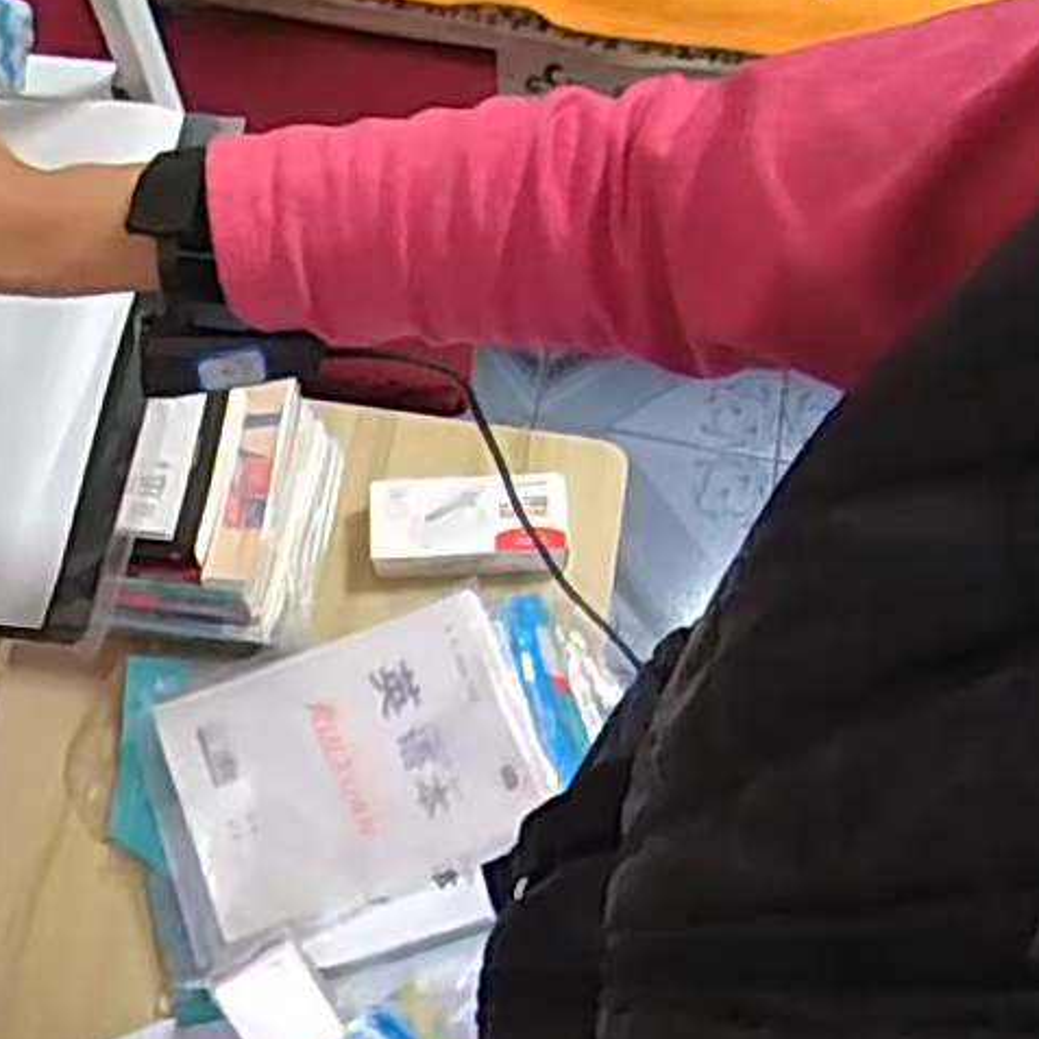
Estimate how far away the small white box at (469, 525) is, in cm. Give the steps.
Opposite edges: (368, 527), (569, 522)
Actual span: about 16.2 cm
Apparent span = sqrt((569 - 368)^2 + (527 - 522)^2) = 201 px
Focal length: about 1340 px
Depth = focal length * actual span / apparent span = 1340 * 16.2 / 201 = 108.0 cm
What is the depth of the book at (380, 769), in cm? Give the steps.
Opposite edges: (188, 833), (527, 707)
Actual span: about 27.0 cm
Apparent span = sqrt((527 - 188)^2 + (833 - 707)^2) = 362 px
Depth = focal length * actual span / apparent span = 1340 * 27.0 / 362 = 99.9 cm
